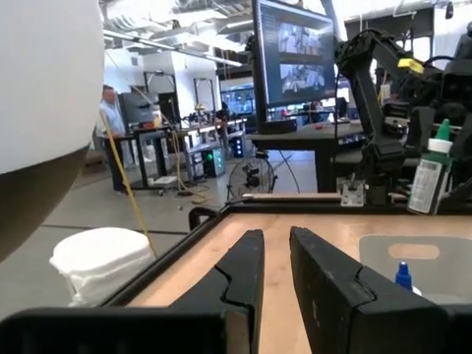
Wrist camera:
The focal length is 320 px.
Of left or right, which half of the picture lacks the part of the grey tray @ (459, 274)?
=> Left.
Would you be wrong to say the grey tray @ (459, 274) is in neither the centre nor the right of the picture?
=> Yes.
